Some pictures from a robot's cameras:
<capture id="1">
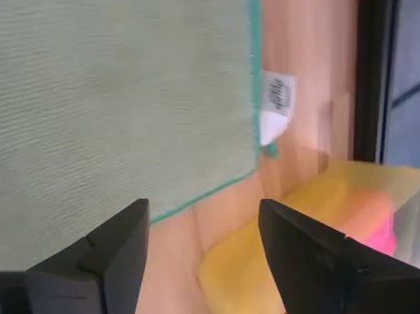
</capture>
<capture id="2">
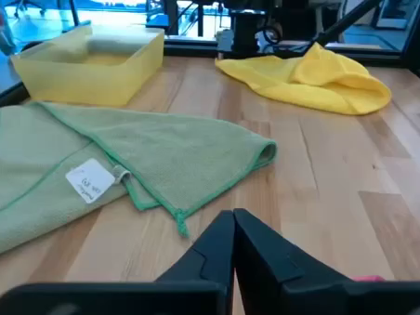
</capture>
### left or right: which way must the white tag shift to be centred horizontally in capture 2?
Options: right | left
right

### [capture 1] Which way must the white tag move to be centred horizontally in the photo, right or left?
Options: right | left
left

